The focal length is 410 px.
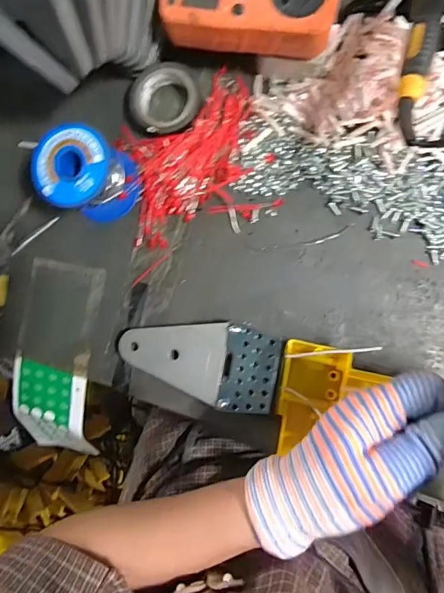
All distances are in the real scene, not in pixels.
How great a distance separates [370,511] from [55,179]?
0.302 m

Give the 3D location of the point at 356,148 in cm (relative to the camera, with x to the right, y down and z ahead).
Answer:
(11.4, -12.5, 34.4)

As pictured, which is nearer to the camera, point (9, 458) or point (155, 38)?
point (155, 38)

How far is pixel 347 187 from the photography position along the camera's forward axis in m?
0.344

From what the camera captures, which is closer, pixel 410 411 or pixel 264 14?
pixel 410 411

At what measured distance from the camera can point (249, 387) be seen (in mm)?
318

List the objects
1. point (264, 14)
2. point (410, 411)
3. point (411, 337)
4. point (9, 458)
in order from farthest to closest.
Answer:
point (9, 458), point (411, 337), point (264, 14), point (410, 411)

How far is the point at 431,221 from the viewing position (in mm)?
335

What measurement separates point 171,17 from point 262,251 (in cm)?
18.8

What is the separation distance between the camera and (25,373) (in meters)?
0.370

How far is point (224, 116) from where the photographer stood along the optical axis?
353 mm

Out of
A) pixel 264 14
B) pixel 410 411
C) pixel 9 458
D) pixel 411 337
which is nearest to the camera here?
pixel 410 411

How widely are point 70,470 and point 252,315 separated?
2.642ft

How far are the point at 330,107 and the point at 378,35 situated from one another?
0.065 m

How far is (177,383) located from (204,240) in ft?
0.403

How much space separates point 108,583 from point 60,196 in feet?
0.853

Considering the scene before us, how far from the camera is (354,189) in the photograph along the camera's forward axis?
343 millimetres

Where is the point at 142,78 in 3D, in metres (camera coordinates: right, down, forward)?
(-0.069, -0.189, 0.353)

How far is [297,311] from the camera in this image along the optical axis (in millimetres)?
346

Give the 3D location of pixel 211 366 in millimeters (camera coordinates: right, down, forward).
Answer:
(-9, 57, 330)

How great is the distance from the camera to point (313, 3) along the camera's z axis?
290 millimetres

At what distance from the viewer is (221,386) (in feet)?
1.068

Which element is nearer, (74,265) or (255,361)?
(255,361)
